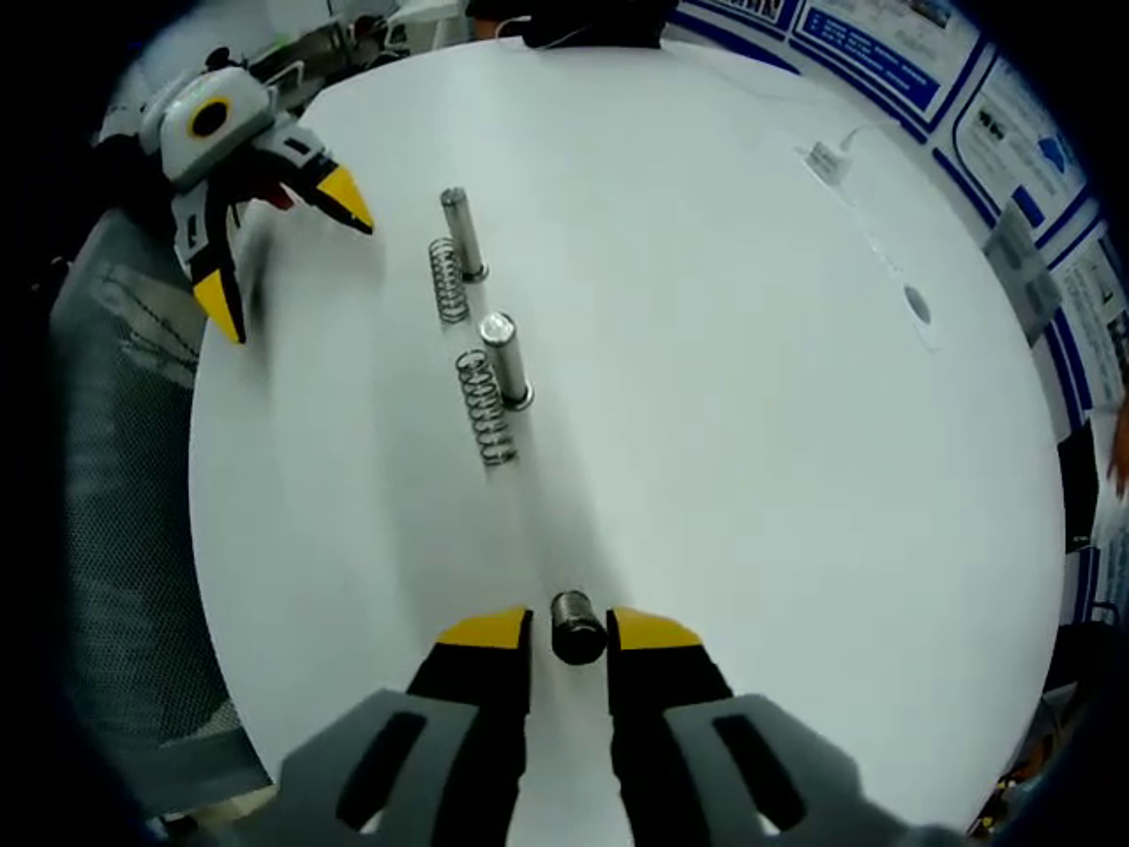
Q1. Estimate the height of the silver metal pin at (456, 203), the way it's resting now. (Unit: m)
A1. 0.059 m

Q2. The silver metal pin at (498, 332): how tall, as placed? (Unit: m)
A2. 0.058 m

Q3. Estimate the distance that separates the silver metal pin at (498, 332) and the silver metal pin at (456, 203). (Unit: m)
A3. 0.073 m

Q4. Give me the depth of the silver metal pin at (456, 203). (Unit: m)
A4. 0.130 m

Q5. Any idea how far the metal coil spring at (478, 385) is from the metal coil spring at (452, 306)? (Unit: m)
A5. 0.049 m

